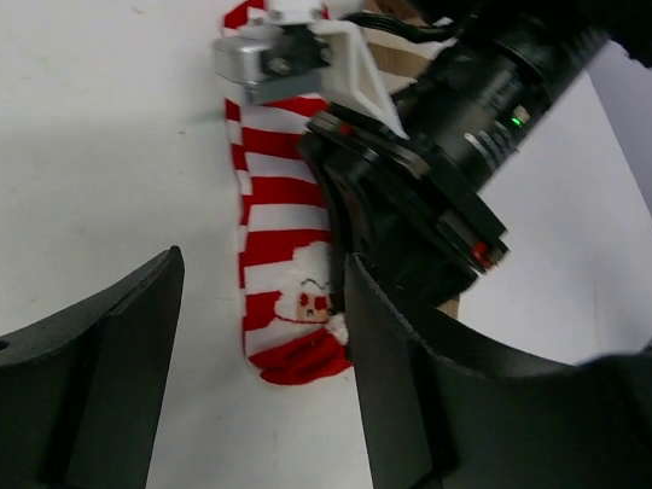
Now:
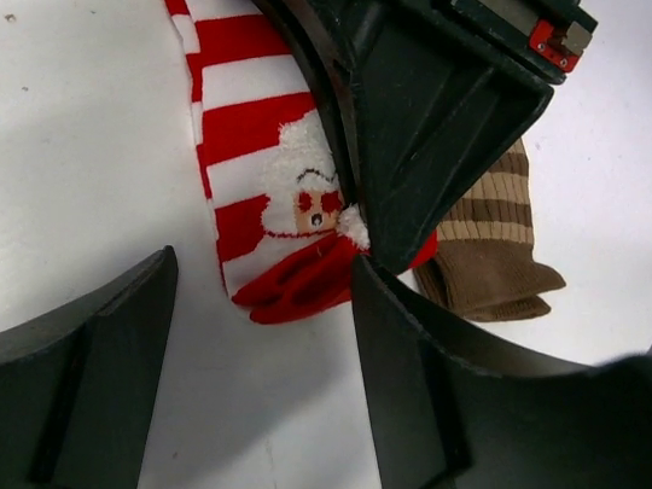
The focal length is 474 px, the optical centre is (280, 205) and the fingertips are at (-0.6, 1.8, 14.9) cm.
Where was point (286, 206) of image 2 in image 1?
[291, 300]
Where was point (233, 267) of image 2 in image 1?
[252, 336]
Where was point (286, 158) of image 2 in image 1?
[296, 269]
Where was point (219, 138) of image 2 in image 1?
[255, 250]
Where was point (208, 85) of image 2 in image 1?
[253, 216]
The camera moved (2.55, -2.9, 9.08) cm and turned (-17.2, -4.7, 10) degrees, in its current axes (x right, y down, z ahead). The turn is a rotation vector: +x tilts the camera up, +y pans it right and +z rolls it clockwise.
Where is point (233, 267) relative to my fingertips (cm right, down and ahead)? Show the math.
Same point in image 1: (252, 336)
Lens distortion: small
Without the rotation = (252, 336) rotated by (17.2, 4.7, -10) degrees = (301, 191)
Disparity in y = 191 - 267 = -76 px
Pixels from centre = 191 - 205 = -14 px
Depth = (focal length * move down - pixels from centre * move ahead) / disparity = (474 * (-2.9) - (-14) * 9.08) / (-76) = (-1374.6 - (-127.12)) / (-76) = -1247.48 / (-76) = 16.4 cm
Right of the camera = (x - centre x) * depth / focal length = (233 - 280) * 16.4 / 474 = -1.6 cm
Down from the camera = (y - centre y) * depth / focal length = (267 - 205) * 16.4 / 474 = 2.1 cm
From the fingertips = (right, down, depth) - fingertips = (-1.6, 2.1, 16.4) - (-0.6, 1.8, 14.9) = (-1.0, 0.3, 1.5) cm
Between the fingers? maybe
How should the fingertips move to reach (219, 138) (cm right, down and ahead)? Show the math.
Same point in image 1: (255, 250)
Lens distortion: small
Without the rotation = (255, 250) rotated by (17.2, 4.7, -10) degrees = (290, 107)
Disparity in x = 290 - 219 = 71 px
Pixels from centre = 290 - 280 = 10 px
Depth = (focal length * move right - pixels from centre * move ahead) / disparity = (474 * 2.55 - 10 * 9.08) / 71 = (1208.7 - 90.8) / 71 = 1117.9 / 71 = 15.7 cm
Right of the camera = (x - centre x) * depth / focal length = (219 - 280) * 15.7 / 474 = -2.0 cm
Down from the camera = (y - centre y) * depth / focal length = (138 - 205) * 15.7 / 474 = -2.2 cm
From the fingertips = (right, down, depth) - fingertips = (-2.0, -2.2, 15.7) - (-0.6, 1.8, 14.9) = (-1.4, -4.0, 0.8) cm
Between the fingers? no
